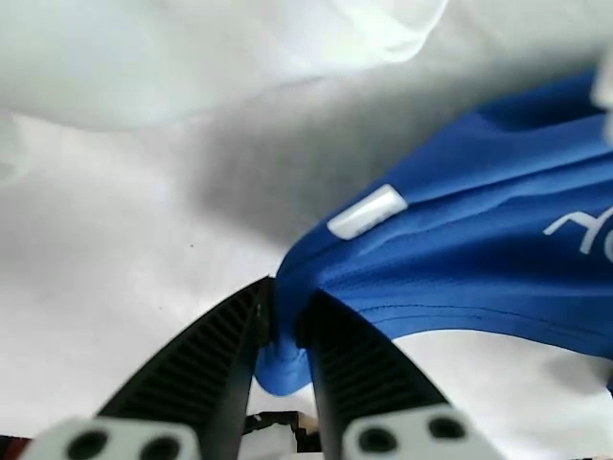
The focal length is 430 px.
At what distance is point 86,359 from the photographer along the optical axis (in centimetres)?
20.8

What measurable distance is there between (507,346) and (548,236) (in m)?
0.086

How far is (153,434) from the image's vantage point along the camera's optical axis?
72 mm

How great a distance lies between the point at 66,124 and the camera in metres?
0.123

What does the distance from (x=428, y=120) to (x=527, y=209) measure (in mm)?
42

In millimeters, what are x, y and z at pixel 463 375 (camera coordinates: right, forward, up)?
(82, 226, -75)

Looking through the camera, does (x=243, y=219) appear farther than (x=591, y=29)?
Yes

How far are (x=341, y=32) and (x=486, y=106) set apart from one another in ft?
0.143

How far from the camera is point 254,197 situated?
14.4 centimetres

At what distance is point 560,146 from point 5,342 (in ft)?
0.753

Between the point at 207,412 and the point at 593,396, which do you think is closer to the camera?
the point at 207,412

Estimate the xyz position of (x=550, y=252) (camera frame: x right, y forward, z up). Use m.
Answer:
(0.083, 0.148, -0.007)

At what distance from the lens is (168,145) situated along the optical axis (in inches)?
5.08

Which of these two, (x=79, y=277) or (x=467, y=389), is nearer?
(x=79, y=277)

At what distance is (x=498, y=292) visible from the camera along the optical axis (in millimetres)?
160

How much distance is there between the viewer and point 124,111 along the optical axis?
12.1 cm

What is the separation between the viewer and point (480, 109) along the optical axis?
0.117 m

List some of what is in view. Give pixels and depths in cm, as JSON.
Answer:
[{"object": "white label", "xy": [367, 210], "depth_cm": 11.4}]
